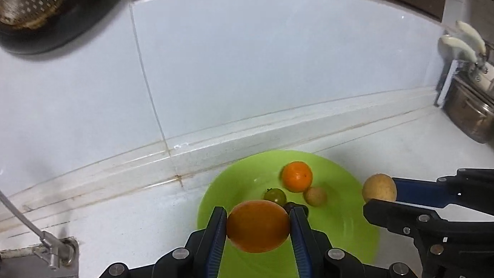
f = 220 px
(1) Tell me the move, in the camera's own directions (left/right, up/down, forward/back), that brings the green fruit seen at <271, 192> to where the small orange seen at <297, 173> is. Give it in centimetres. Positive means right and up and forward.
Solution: (3.2, 2.2, 0.7)
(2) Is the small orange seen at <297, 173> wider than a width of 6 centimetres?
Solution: no
